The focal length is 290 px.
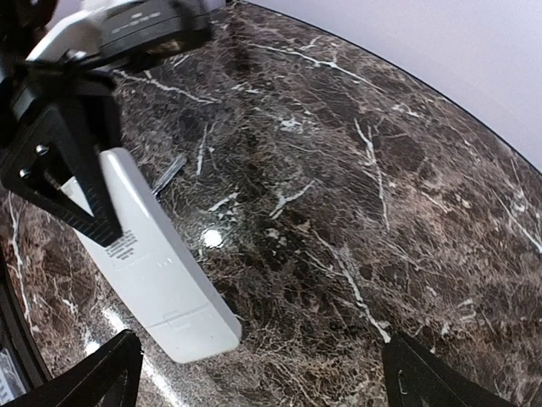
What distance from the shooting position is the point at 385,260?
294 millimetres

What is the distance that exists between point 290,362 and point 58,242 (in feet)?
1.103

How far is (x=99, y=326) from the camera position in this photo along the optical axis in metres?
0.280

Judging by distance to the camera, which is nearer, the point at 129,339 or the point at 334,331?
the point at 129,339

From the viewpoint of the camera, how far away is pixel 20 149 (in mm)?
111

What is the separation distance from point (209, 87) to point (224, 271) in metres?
0.297

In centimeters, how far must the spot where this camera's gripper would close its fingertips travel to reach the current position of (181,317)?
8.3

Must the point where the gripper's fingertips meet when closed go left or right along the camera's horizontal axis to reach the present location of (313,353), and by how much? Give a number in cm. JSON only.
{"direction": "right", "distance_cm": 5.0}

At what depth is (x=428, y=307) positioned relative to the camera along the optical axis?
26.6 cm

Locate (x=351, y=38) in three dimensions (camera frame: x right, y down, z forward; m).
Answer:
(0.177, -0.330, 0.496)

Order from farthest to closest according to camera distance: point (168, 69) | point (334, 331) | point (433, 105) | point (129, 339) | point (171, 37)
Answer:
point (168, 69) > point (433, 105) > point (334, 331) > point (171, 37) > point (129, 339)

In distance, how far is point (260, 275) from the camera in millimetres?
299

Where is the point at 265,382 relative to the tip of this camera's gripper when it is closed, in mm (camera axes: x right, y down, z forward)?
(2, 122, 154)

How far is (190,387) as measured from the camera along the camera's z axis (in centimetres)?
24.9

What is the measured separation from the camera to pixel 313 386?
0.243 meters

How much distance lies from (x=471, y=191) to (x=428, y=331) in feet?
0.647

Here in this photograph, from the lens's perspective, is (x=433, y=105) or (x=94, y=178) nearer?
(x=94, y=178)

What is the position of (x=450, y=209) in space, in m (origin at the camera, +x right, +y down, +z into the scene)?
(0.236, 0.006, 0.314)

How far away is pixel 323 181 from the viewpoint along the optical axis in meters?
0.344

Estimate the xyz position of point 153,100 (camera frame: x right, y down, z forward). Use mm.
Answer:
(-181, -172, 439)

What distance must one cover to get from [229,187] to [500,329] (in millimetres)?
377

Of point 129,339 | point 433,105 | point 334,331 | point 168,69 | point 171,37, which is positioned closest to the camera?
point 129,339

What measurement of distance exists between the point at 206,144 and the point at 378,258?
261 millimetres

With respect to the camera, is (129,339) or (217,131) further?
(217,131)

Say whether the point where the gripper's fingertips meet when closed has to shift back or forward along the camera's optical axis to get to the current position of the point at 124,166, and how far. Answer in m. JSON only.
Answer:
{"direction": "forward", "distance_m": 0.046}

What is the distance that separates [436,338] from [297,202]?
22.3 centimetres

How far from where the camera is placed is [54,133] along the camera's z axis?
0.111 m
